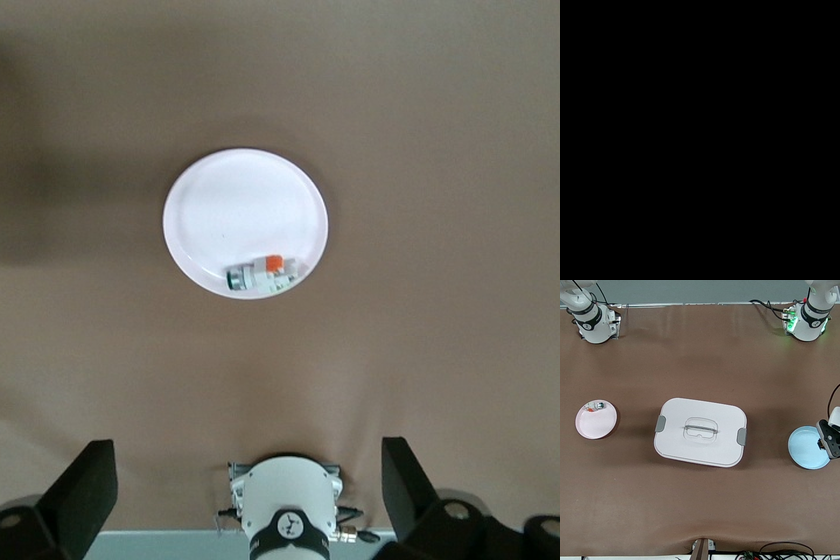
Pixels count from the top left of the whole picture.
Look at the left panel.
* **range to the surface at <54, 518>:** 112 millimeters.
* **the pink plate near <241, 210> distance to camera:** 510 millimeters.
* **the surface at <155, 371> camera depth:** 638 millimeters.
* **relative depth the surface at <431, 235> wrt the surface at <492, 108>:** 74 millimeters.
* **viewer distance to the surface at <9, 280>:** 556 millimeters.
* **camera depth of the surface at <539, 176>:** 499 millimeters.
